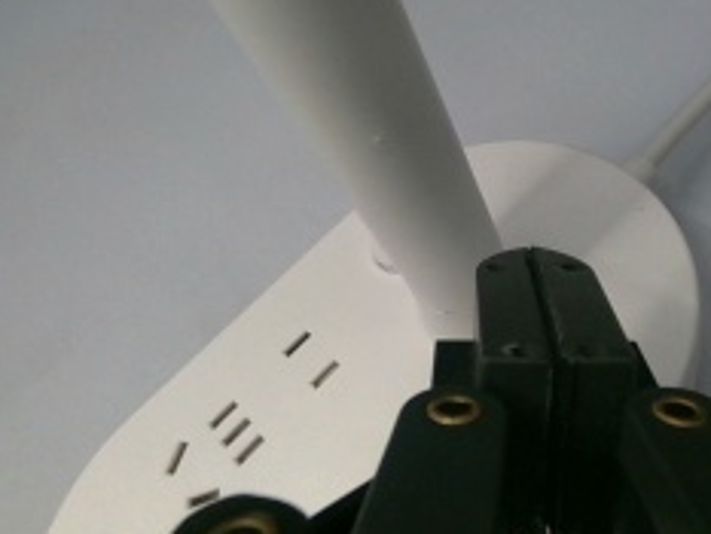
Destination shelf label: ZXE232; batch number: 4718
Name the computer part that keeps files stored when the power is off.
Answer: The storage drive
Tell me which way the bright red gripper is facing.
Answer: The gripper is black, not red, and it points up toward the top of the photo.
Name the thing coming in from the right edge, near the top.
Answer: A white cord
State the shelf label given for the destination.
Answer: The destination shelf label is ZXE232.
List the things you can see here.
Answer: White post, white base with slots, white cord, black gripper
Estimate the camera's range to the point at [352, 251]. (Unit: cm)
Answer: 17.9 centimetres
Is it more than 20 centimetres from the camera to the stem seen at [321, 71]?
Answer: nope
